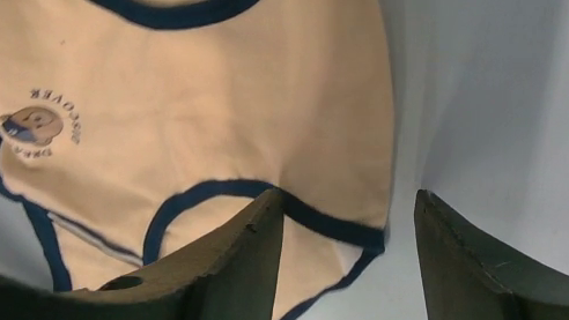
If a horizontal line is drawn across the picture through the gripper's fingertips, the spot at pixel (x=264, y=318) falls below it.
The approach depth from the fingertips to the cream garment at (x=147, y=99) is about 46 mm.
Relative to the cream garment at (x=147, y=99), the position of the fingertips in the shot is lower.
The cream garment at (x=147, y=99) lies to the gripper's left.
